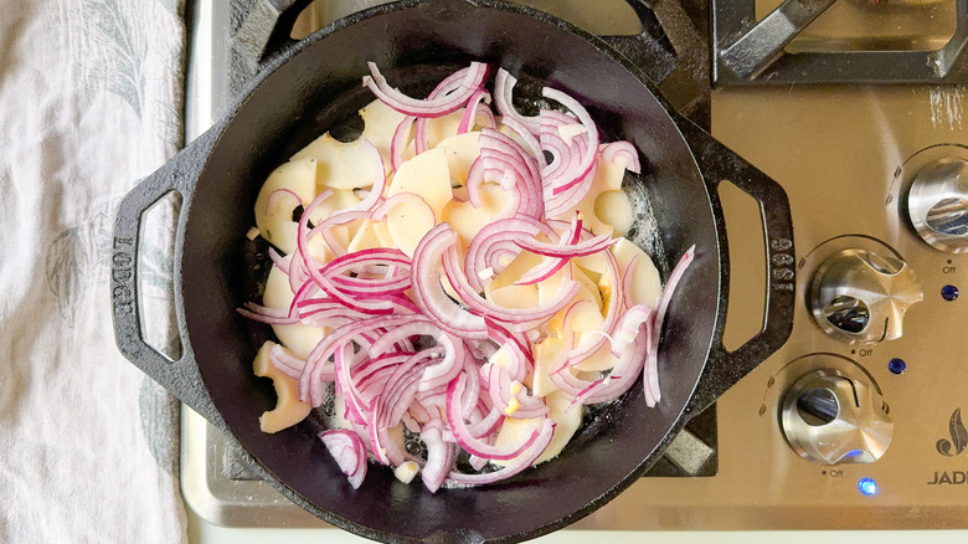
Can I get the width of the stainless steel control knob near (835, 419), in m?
I'd put it at 0.061 meters.
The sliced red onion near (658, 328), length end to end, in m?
0.091 meters, roughly.
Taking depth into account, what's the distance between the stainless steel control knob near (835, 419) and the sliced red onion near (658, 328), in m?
roughly 0.106 meters
